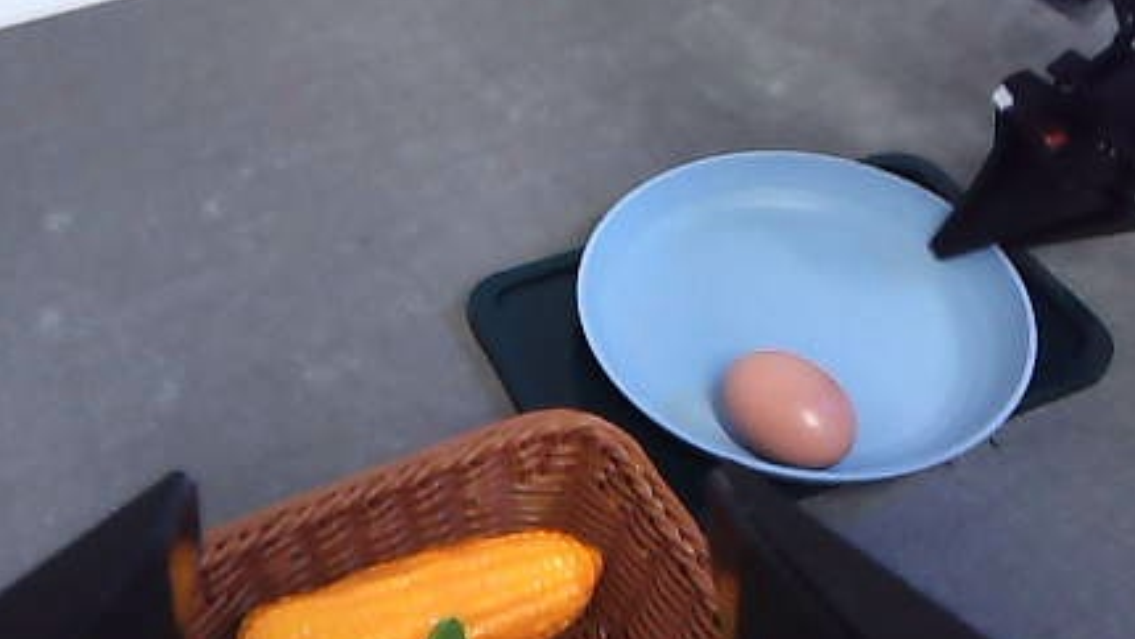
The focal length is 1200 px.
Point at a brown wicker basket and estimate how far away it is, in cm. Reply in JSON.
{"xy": [653, 635], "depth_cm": 44.2}
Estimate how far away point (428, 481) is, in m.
0.461
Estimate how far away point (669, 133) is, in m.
0.705
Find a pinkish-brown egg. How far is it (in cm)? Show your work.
Pixel: (787, 407)
Opposite edges: (724, 409), (853, 409)
Size in the image = 853 - 724 = 129 px
Physical size ~ 5.4 cm
Depth = focal length * physical size / size in the image = 1200 * 5.4 / 129 = 50.2 cm
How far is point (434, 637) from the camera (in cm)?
41.5
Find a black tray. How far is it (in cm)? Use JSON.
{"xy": [523, 310], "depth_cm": 59.9}
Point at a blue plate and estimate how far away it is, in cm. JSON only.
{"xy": [774, 249], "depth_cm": 62.5}
